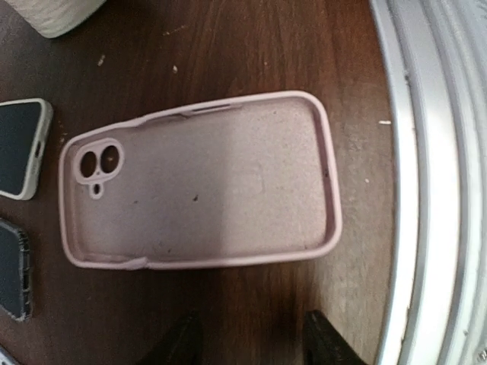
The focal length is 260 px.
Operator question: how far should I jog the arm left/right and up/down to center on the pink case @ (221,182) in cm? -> Roughly 1.6 cm to the left and 4.0 cm up.
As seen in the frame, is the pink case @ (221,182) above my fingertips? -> Yes.
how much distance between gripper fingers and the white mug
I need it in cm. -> The gap is 24.4 cm.
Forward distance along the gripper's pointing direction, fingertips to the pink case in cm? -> 5.0 cm along the approach axis.
